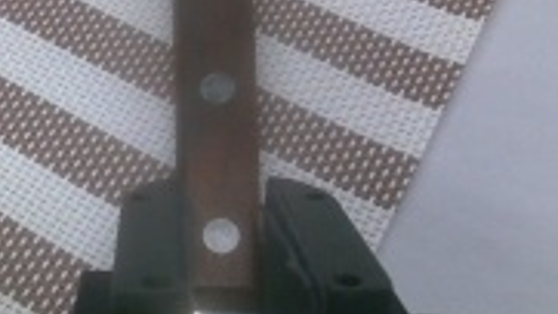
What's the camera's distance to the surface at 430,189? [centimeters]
12.4cm
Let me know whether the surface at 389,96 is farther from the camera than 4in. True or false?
True
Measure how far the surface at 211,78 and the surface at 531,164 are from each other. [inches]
2.4in
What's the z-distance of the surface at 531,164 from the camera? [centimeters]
12.9cm
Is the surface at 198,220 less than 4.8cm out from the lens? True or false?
False
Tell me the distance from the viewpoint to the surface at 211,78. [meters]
0.102m
